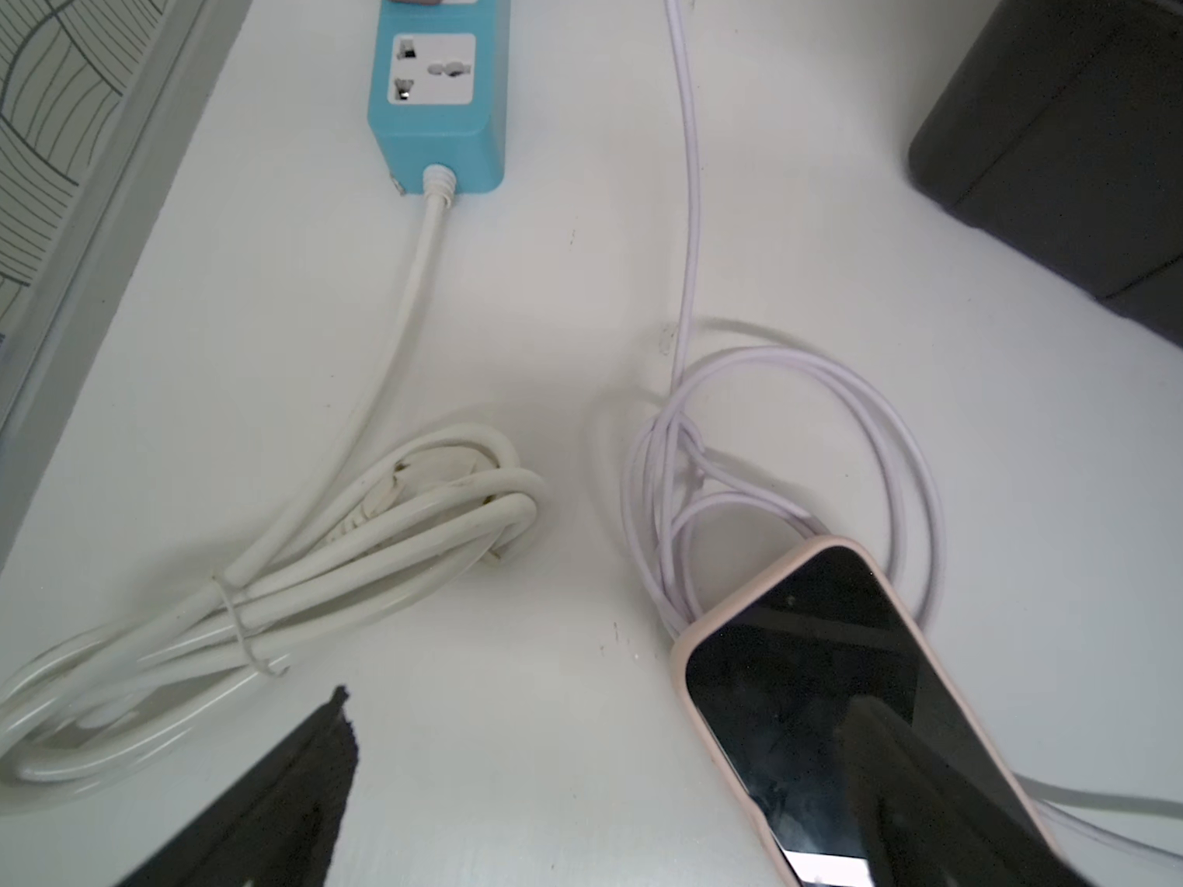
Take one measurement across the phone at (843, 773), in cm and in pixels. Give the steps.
True size ≈ 7.1 cm
Opposite edges: (757, 830), (960, 698)
Apparent size = √((960 - 757)² + (830 - 698)²) = 242 px
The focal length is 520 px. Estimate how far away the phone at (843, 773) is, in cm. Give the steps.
Depth = focal length × true size / apparent size = 520 × 7.1 / 242 = 15.3 cm
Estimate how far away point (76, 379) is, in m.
0.214
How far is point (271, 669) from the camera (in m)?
0.162
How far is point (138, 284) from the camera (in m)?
0.222
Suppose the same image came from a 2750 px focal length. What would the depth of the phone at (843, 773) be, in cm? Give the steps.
Depth = focal length × true size / apparent size = 2750 × 7.1 / 242 = 80.7 cm
